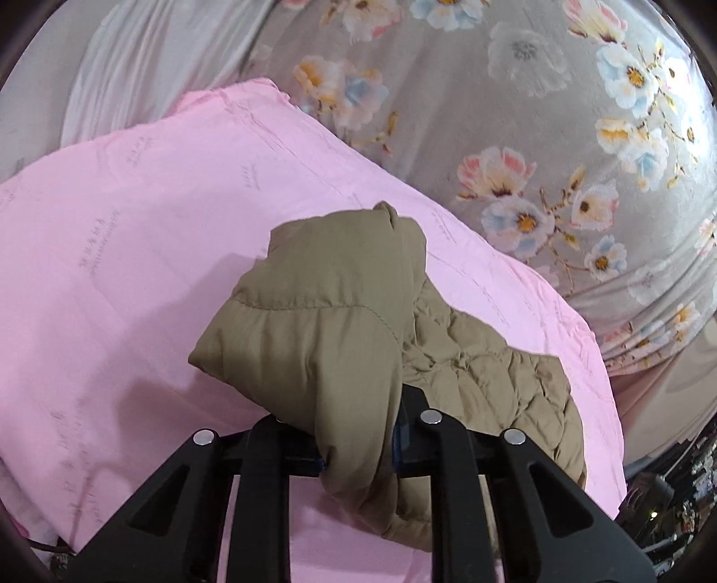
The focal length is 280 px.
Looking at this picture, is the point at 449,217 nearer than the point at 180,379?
No

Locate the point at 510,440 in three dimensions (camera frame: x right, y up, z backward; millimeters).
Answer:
(44, -43, -62)

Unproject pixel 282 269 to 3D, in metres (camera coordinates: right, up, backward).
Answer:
(-0.024, 0.007, -0.087)

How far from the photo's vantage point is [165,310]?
19.3 cm

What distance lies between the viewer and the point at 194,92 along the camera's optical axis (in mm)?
437

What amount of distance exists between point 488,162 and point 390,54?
0.377m

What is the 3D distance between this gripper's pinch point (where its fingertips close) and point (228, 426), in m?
0.118

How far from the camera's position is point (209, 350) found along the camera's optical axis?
76mm

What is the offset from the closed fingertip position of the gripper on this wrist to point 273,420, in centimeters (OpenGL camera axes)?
(-2.6, -0.5, 5.4)

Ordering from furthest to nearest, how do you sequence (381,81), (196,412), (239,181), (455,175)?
(455,175)
(381,81)
(239,181)
(196,412)

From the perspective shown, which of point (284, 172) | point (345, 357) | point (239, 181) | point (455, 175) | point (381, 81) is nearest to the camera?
point (345, 357)

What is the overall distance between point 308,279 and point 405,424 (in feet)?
0.177

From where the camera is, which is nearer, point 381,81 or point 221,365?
point 221,365

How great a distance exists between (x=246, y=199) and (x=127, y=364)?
10.94 inches

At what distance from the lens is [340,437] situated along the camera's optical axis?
0.218ft

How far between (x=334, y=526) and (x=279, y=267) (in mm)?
185

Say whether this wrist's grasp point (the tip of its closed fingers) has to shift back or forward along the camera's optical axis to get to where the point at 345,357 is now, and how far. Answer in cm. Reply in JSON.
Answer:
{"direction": "back", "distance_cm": 5.8}

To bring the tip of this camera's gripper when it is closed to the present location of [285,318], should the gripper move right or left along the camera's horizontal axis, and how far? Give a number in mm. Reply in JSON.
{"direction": "left", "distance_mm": 21}

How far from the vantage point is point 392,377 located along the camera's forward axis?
0.078 metres

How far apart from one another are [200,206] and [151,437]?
0.270m

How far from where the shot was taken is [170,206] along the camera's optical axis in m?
0.264

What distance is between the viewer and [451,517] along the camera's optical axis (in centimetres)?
4.0

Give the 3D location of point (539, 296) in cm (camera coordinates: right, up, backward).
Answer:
(56.5, -1.4, -72.5)

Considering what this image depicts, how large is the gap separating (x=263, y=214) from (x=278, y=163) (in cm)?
18.5

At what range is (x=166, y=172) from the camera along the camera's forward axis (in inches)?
11.89

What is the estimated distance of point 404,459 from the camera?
2.58 inches

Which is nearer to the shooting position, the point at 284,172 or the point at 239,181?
the point at 239,181
